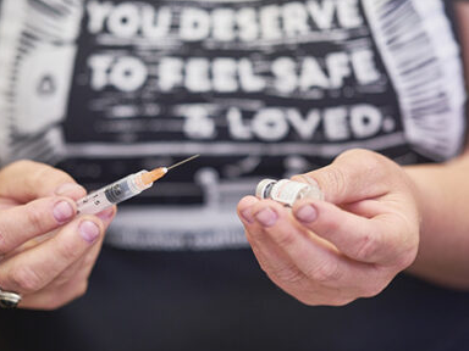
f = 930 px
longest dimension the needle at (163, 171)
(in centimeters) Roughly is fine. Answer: about 4 cm
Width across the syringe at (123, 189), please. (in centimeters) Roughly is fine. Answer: about 1 cm
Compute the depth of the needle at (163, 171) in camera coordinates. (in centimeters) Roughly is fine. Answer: about 53 cm
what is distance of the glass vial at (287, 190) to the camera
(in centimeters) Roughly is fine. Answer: about 50 cm
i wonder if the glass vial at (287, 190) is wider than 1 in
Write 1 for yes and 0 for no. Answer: 0
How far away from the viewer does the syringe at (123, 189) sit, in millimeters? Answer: about 534 mm
